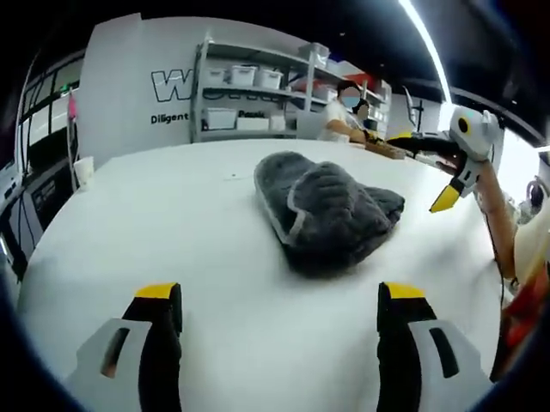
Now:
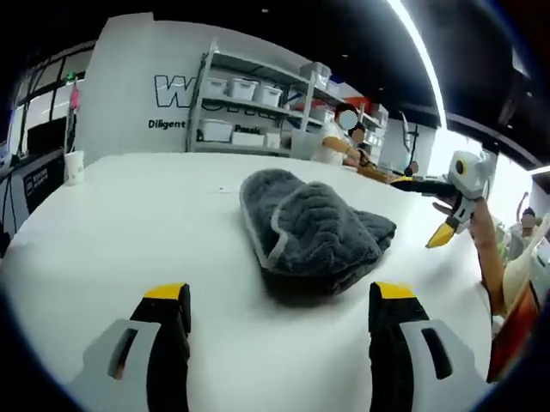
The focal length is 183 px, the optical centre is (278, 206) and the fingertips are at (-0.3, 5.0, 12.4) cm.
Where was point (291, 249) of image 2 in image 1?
[309, 225]
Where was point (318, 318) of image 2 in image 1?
[334, 288]
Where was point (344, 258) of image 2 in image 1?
[356, 231]
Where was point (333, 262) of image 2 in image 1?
[346, 235]
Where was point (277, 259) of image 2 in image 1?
[296, 235]
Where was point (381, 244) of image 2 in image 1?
[390, 217]
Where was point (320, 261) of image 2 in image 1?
[335, 235]
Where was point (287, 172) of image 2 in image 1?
[297, 154]
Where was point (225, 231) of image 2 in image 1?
[242, 215]
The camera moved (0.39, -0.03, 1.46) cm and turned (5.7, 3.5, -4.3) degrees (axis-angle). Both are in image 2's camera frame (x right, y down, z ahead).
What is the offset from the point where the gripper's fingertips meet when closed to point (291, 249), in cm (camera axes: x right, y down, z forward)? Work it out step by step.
In image 1: (309, 225)
Lens distortion: small
With the camera's turn undone = (309, 225) rotated by (-5.7, -3.5, 4.3) degrees = (296, 245)
Shift in x = 296 - 291 = 5 px, too small to triangulate
Estimated depth ≈ 15.5 cm
Right of the camera = (x - centre x) × depth / focal length = (291 - 278) × 15.5 / 183 = 1.1 cm
Down from the camera = (y - centre y) × depth / focal length = (249 - 206) × 15.5 / 183 = 3.6 cm
Offset = (right, down, depth) - fingertips = (1.1, 3.6, 15.5) - (-0.3, 5.0, 12.4) = (1.4, -1.4, 3.1) cm
Would closing now pinch that exact spot? no
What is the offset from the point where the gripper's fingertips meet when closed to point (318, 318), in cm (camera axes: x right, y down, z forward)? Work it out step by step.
In image 1: (334, 288)
Lens distortion: too large to triangulate
Estimated depth ≈ 13.5 cm
Right of the camera ≈ 3.5 cm
Down from the camera ≈ 9.7 cm
Offset = (right, down, depth) - fingertips = (3.5, 9.7, 13.5) - (-0.3, 5.0, 12.4) = (3.8, 4.7, 1.1) cm
Would closing now pinch that exact spot? no
